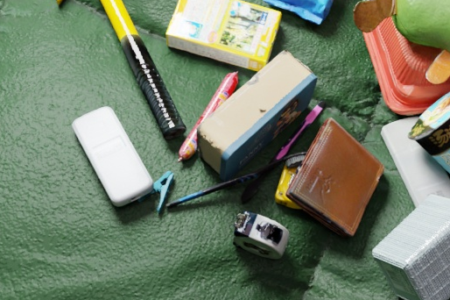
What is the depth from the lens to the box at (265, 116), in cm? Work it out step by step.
Edge pixels: (205, 163), (307, 66)
Real size across the line of sight ≈ 17.8 cm
Size in pixels = sqrt((307 - 205)^2 + (163 - 66)^2) = 141 px
Focal length ≈ 800 px
Depth = focal length * real size / size in pixels = 800 * 17.8 / 141 = 101.0 cm
